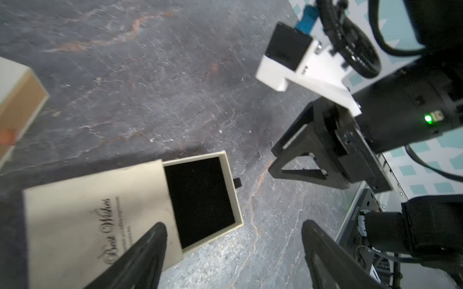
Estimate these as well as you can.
> The jewelry box near (87, 204), left of the hand or right of it?
Left.
> What's the distance to the jewelry box near (87, 204) from the camera position?
Approx. 109 mm.
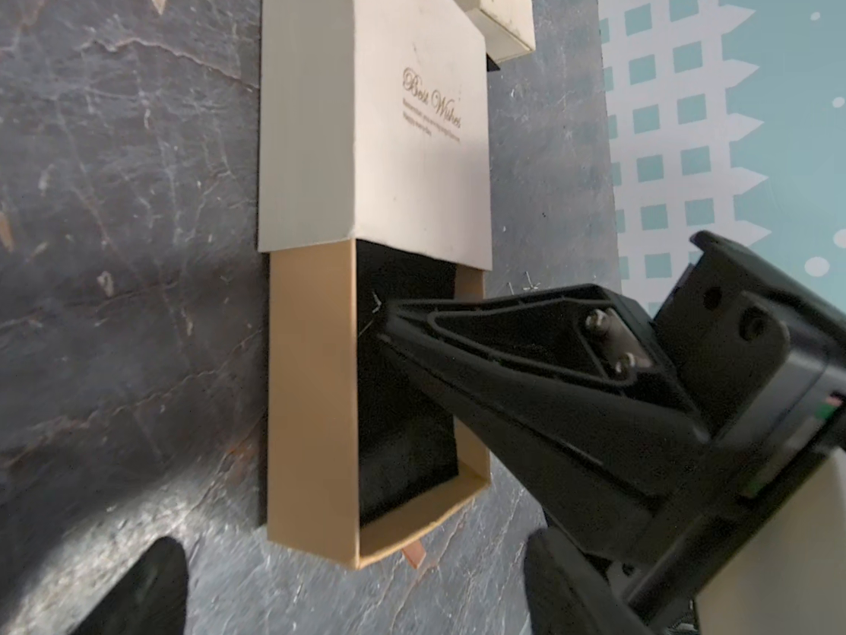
> What's the distance to the cream jewelry box near (367, 93) from the camera position?
Approx. 139 mm.
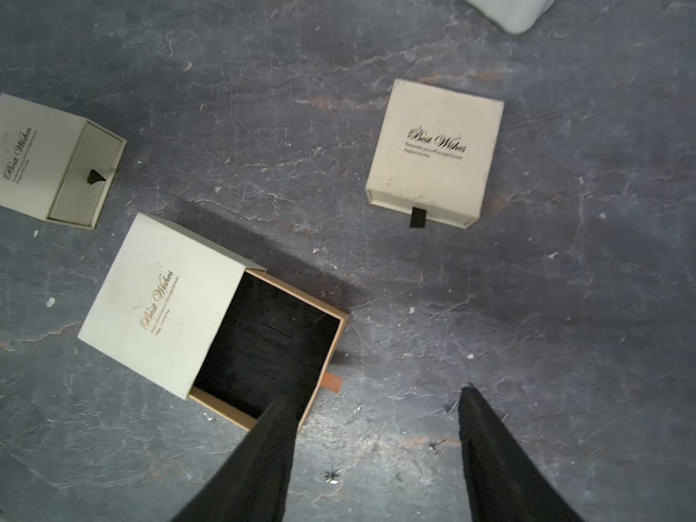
> What's the distance to the earring from the camera position?
Approx. 215 mm.
